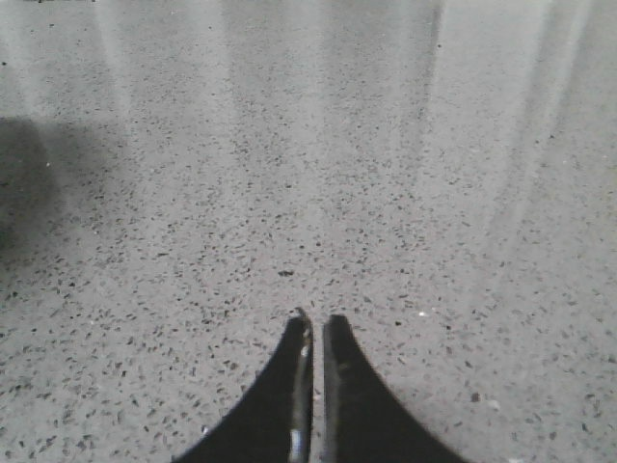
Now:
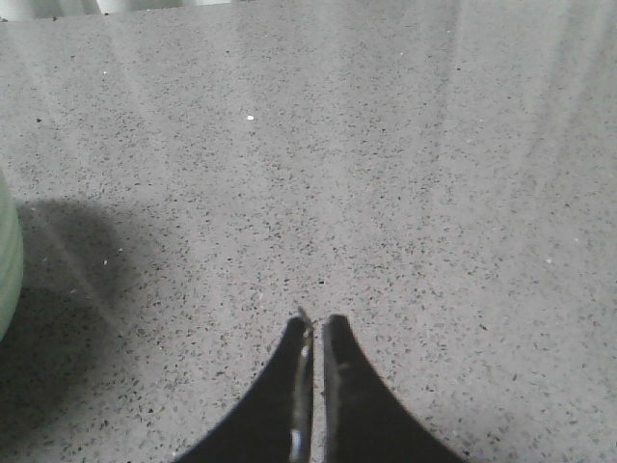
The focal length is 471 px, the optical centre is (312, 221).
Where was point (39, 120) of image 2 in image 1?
[4, 63]
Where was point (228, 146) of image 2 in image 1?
[200, 87]
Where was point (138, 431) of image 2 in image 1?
[52, 300]
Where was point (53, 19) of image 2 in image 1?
[38, 2]
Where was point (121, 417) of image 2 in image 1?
[35, 287]
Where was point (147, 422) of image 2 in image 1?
[66, 292]
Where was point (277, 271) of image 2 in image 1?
[240, 176]
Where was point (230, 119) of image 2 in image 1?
[206, 69]
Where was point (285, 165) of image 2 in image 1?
[259, 102]
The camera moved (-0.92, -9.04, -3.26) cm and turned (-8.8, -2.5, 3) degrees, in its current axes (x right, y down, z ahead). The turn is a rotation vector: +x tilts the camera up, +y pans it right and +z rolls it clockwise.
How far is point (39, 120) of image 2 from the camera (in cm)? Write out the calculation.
Match in image 1: (4, 63)
Lens distortion: small
Corrected for the turn = (4, 63) rotated by (8.8, 2.5, -3) degrees = (4, 0)
Disparity in y = 0 - 120 = -120 px
Pixels from centre = 0 - 221 = -221 px
Depth = (focal length × move down - pixels from centre × move ahead) / disparity = (471 × (-9.04) - (-221) × (-3.26)) / (-120) = (-4257.84 - 720.46) / (-120) = -4978.3 / (-120) = 41.5 cm
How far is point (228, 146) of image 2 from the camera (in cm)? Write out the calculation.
Match in image 1: (200, 87)
Lens distortion: small
Corrected for the turn = (200, 87) rotated by (8.8, 2.5, -3) degrees = (207, 12)
Disparity in y = 12 - 146 = -134 px
Pixels from centre = 12 - 221 = -209 px
Depth = (focal length × move down - pixels from centre × move ahead) / disparity = (471 × (-9.04) - (-209) × (-3.26)) / (-134) = (-4257.84 - 681.34) / (-134) = -4939.18 / (-134) = 36.9 cm
